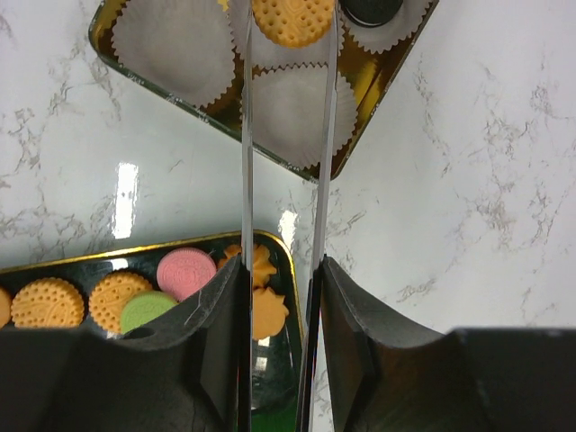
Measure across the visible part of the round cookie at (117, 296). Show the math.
Actual span ≈ 4.7 cm
Edges: (97, 323), (134, 274)
Span in pixels = sqrt((134 - 97)^2 + (323 - 274)^2) = 61 px
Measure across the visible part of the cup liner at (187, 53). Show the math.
Actual span ≈ 7.3 cm
Edges: (116, 53), (233, 53)
Span in pixels = 233 - 116 = 117 px
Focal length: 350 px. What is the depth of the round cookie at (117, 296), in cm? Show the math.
Depth = focal length * actual span / span in pixels = 350 * 4.7 / 61 = 27.0 cm
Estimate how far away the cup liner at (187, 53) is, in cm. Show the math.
Depth = focal length * actual span / span in pixels = 350 * 7.3 / 117 = 21.8 cm
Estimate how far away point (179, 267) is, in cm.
26.4
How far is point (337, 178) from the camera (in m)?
0.283
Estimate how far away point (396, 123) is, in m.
0.282
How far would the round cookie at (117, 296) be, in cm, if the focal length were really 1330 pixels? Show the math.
Depth = focal length * actual span / span in pixels = 1330 * 4.7 / 61 = 102.5 cm
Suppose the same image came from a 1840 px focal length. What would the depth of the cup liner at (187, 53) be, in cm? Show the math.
Depth = focal length * actual span / span in pixels = 1840 * 7.3 / 117 = 114.8 cm
